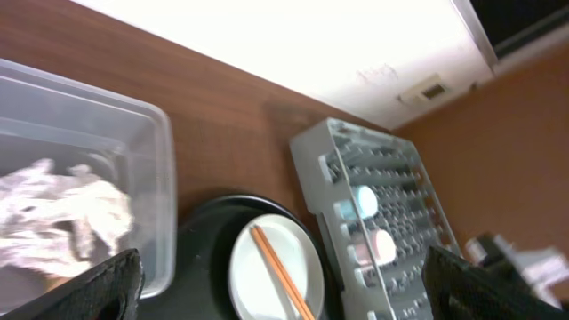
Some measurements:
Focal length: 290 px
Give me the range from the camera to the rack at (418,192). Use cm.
83.8cm.

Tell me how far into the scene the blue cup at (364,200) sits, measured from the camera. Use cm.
54.0cm.

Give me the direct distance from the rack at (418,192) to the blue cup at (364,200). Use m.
0.382m.

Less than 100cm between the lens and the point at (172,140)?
Yes.

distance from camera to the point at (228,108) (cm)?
53.8cm.

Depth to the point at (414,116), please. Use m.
1.059m.

